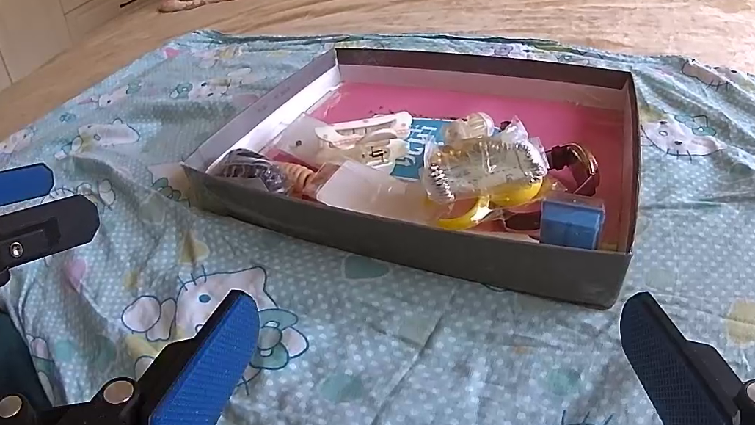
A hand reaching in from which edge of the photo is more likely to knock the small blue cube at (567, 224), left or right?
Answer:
right
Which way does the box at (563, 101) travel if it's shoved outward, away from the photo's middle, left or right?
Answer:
right
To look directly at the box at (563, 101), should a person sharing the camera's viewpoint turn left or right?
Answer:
right
